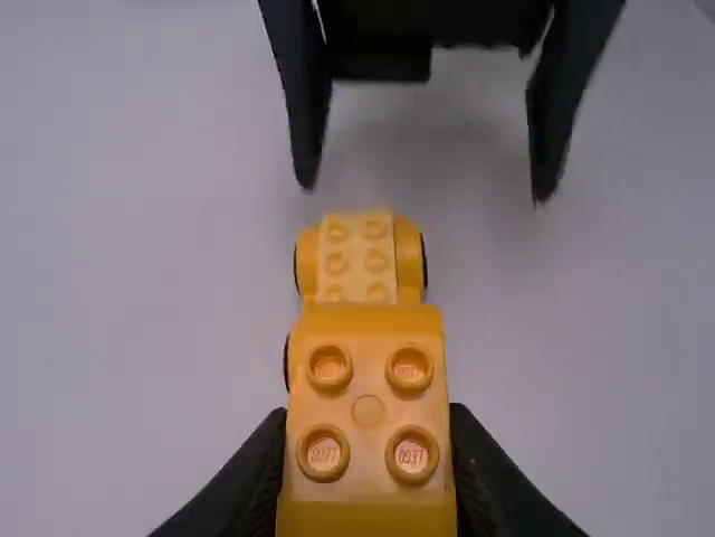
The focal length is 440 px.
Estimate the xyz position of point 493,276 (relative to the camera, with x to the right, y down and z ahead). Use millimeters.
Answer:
(63, 2, 217)

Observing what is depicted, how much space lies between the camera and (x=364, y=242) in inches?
6.97

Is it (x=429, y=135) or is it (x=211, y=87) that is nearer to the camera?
(x=429, y=135)

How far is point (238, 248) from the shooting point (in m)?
0.238

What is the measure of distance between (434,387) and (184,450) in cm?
14.0

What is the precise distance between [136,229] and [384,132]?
0.162 metres

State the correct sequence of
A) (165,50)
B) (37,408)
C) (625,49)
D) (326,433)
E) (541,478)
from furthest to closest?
(165,50), (625,49), (37,408), (541,478), (326,433)

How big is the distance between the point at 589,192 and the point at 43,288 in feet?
0.998

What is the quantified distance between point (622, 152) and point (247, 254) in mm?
226

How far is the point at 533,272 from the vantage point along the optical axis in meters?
0.217

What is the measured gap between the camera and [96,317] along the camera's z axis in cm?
22.1

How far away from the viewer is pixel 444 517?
0.076 m

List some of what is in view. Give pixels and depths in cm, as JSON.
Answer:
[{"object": "yellow block", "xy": [369, 411], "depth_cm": 8.6}]

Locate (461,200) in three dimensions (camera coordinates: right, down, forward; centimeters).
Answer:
(5.3, -4.0, 24.5)

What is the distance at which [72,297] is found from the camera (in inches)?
9.02

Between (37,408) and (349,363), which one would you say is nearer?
(349,363)

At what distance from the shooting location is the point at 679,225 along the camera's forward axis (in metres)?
0.225

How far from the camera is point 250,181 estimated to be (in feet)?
0.870
